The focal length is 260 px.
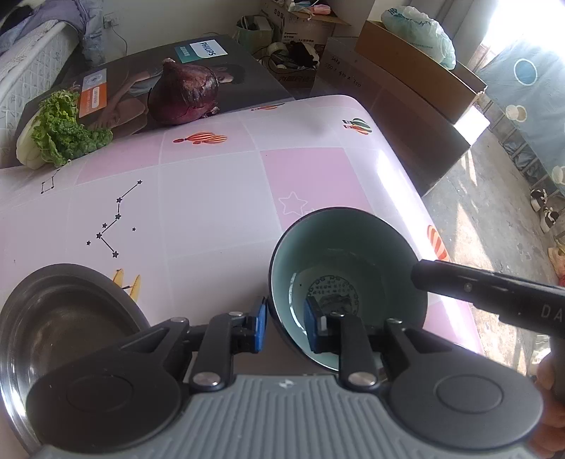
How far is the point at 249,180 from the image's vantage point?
0.24 metres

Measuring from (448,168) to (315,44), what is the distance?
994mm

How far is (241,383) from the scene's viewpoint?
0.180 feet

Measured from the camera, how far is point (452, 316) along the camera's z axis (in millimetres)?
221

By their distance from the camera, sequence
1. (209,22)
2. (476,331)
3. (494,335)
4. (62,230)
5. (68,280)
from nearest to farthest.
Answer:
1. (68,280)
2. (62,230)
3. (476,331)
4. (494,335)
5. (209,22)

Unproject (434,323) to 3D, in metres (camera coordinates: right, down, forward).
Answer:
(0.143, 0.079, 0.212)

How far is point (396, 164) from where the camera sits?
32.0 centimetres

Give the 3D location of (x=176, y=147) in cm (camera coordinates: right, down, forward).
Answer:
(-11.6, -10.1, 25.4)

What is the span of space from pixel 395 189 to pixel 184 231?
22.9 centimetres

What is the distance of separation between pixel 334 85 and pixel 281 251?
0.83 meters

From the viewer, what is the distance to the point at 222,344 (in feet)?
0.26

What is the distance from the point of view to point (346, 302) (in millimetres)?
181

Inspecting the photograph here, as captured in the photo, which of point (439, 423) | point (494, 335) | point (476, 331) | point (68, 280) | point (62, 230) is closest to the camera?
point (439, 423)

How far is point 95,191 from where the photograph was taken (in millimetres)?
207

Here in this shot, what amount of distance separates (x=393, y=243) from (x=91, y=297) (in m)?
0.22

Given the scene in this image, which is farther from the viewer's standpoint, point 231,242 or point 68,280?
point 231,242

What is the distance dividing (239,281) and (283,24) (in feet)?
4.38

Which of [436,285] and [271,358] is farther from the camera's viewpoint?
[271,358]

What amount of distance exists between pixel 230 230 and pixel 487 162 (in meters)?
1.80

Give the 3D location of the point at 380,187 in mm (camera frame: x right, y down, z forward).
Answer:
(105, -59, 273)

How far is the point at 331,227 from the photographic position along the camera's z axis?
0.17 m

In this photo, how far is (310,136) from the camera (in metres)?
0.29

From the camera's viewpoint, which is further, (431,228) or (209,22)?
(209,22)
